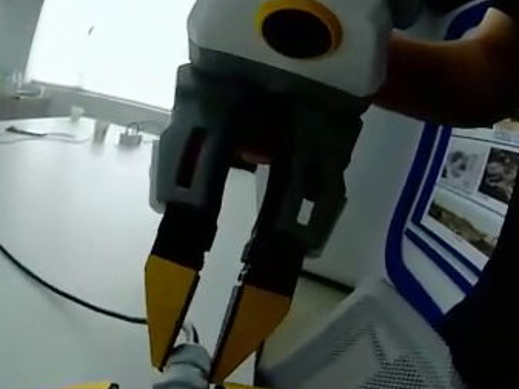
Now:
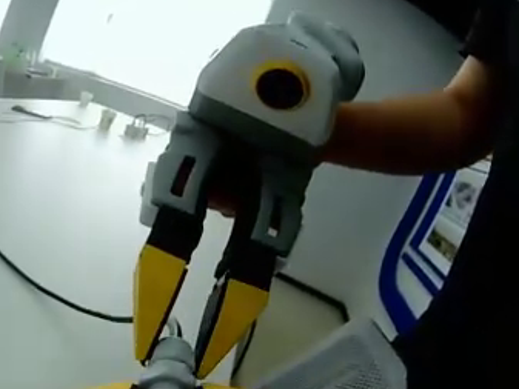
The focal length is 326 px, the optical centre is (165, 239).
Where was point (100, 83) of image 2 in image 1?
[88, 97]
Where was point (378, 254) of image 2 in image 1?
[380, 233]
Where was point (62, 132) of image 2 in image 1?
[58, 148]
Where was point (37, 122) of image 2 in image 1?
[33, 140]
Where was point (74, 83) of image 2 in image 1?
[63, 100]
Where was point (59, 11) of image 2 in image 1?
[39, 31]
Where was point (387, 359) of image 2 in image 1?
[401, 314]
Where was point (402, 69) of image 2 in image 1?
hidden
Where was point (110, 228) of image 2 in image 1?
[118, 231]
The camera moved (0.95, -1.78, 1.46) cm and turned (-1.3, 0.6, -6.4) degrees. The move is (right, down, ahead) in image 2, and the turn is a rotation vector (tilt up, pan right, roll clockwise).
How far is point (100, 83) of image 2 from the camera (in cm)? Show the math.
Match in image 1: (88, 97)
Lens distortion: too large to triangulate
Estimated depth ≈ 254.9 cm
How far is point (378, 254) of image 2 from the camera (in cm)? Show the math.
Match in image 1: (380, 233)
Lens distortion: too large to triangulate
Estimated depth ≈ 215.8 cm
